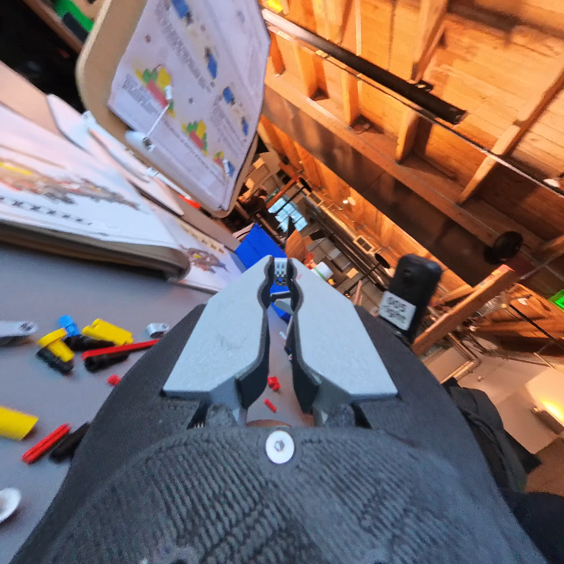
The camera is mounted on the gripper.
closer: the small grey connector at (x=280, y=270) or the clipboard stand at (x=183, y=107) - the small grey connector
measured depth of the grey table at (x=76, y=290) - 15.7 cm
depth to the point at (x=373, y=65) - 295.3 cm
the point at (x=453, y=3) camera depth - 226.5 cm
